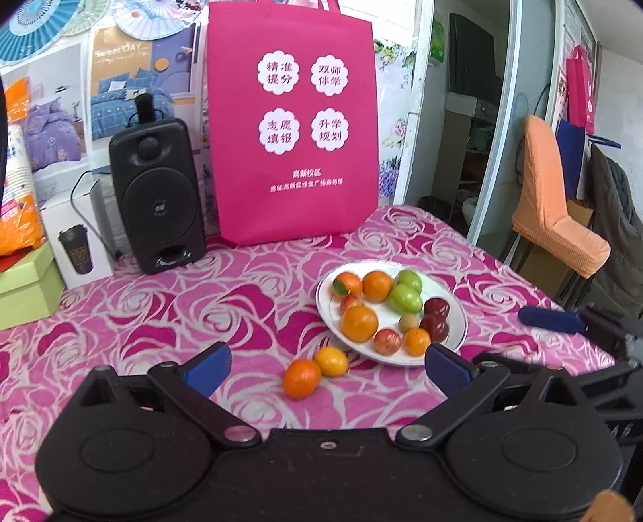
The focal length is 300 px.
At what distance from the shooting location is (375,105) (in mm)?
467

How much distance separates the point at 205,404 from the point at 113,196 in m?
0.524

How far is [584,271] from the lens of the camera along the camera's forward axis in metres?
0.758

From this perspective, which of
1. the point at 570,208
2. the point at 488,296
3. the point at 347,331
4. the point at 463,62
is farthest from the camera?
the point at 463,62

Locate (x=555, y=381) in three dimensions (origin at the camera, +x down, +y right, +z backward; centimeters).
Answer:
(3.3, 6.9, -6.8)

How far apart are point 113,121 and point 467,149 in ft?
7.084

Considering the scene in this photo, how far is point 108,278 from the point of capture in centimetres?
38.8

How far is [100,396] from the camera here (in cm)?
6.8

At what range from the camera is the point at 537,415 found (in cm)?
5.4

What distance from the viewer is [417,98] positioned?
2.043 feet

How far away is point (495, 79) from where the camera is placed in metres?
1.707

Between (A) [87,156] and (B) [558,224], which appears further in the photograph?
(B) [558,224]

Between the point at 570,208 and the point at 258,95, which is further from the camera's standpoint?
the point at 570,208

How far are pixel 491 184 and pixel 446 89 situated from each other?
51.93 inches

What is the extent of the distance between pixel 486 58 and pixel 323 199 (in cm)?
226.5

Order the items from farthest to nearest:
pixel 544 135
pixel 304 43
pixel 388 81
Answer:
pixel 544 135, pixel 388 81, pixel 304 43

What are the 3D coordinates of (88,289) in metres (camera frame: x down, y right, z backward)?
(0.023, -0.374, -0.354)

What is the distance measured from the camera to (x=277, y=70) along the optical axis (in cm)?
36.6

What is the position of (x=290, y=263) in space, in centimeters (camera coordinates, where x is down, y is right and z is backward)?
(-1.7, -5.9, -45.8)

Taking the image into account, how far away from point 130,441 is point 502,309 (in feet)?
1.610

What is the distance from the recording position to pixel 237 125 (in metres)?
0.376

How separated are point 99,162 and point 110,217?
0.352 ft

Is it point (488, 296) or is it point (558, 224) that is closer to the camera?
point (488, 296)
